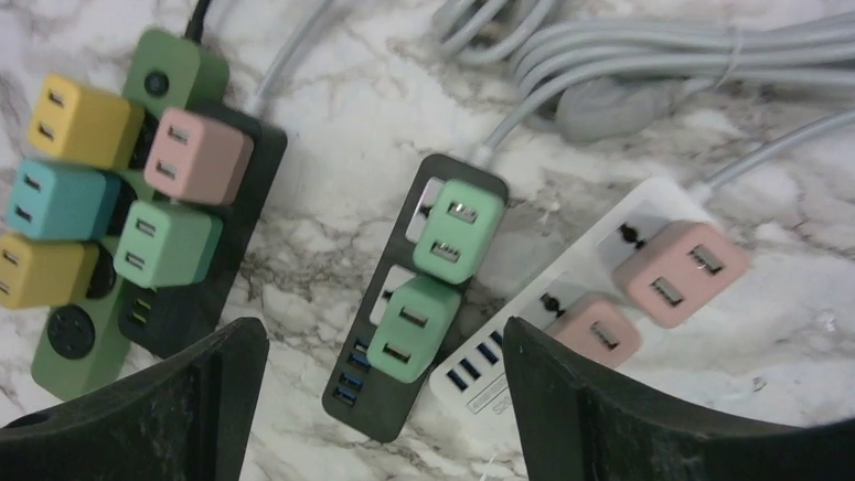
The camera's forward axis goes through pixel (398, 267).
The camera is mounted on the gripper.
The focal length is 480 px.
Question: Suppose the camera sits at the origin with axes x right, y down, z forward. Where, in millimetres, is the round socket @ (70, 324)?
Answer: -214, 37, 309

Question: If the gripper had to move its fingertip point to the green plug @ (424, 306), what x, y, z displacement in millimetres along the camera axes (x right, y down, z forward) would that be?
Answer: 16, -2, 56

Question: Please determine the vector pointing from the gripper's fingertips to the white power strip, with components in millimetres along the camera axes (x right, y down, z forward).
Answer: 42, 39, 101

